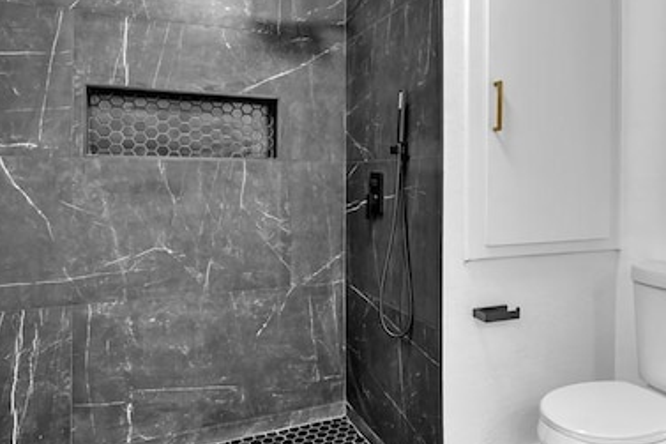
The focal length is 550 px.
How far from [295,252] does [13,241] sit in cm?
108

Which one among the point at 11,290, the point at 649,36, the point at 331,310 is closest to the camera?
the point at 649,36

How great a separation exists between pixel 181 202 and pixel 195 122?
36cm

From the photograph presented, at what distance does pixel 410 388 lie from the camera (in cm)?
209

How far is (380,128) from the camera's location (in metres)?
2.27

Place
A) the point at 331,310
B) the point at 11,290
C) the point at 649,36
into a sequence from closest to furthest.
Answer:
the point at 649,36 < the point at 11,290 < the point at 331,310

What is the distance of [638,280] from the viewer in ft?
5.93

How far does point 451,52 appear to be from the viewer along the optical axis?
1.82 meters

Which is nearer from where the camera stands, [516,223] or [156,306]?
[516,223]

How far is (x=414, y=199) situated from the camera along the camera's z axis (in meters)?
2.03

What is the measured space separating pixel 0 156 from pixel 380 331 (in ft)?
5.21

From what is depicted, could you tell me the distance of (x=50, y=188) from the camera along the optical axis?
2251 mm

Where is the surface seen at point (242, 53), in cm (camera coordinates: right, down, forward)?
(-38, -74, 243)

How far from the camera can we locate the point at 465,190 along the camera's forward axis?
1859mm

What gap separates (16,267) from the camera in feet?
7.35

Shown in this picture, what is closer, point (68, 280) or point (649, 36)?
point (649, 36)

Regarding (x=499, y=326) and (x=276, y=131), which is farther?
(x=276, y=131)

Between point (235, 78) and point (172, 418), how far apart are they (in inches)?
57.1

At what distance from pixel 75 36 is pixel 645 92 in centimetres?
220

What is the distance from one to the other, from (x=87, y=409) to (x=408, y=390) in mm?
1266

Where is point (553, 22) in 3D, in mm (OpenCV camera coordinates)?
(809, -731, 1897)

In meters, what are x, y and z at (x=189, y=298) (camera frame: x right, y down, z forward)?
(-0.59, 0.31, 2.45)

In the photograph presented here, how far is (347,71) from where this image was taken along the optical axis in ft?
8.49
